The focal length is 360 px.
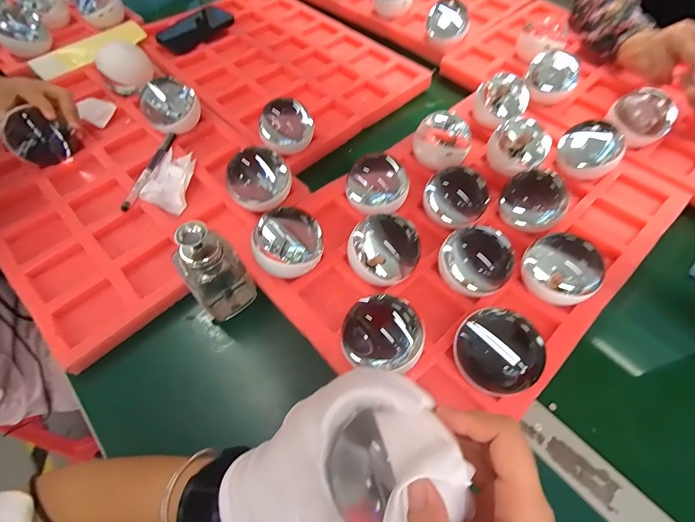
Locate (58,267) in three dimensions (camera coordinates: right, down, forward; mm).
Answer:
(-341, 8, 431)

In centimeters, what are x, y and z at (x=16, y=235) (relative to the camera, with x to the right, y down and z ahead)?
(-41.2, -3.1, 45.3)

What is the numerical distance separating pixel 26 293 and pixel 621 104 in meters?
0.79

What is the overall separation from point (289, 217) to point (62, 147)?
341 mm

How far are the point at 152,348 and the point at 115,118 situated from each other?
0.40 meters

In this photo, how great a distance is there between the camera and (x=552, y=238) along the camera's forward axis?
398 mm

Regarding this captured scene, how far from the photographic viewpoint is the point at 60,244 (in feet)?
1.41

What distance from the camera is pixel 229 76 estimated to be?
2.109ft

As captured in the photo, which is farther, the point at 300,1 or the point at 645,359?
the point at 300,1

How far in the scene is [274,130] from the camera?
0.51 m

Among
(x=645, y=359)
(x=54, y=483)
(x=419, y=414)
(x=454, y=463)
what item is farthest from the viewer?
(x=645, y=359)

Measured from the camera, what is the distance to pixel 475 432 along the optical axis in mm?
206

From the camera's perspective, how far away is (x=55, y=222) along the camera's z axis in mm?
460

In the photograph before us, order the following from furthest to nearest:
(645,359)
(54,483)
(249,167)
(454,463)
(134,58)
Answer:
(134,58) → (645,359) → (249,167) → (54,483) → (454,463)

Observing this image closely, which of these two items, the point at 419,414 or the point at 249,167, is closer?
the point at 419,414

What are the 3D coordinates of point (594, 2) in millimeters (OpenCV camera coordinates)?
(450, -472, 664)

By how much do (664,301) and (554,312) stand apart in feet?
0.66

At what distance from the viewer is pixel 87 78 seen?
62.9cm

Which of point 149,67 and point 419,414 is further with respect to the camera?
point 149,67

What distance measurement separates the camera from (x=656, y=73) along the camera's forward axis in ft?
1.77

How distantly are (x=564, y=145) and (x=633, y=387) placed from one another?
1.109 feet

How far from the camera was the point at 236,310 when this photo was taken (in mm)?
413

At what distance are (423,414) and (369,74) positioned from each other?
1.973 feet
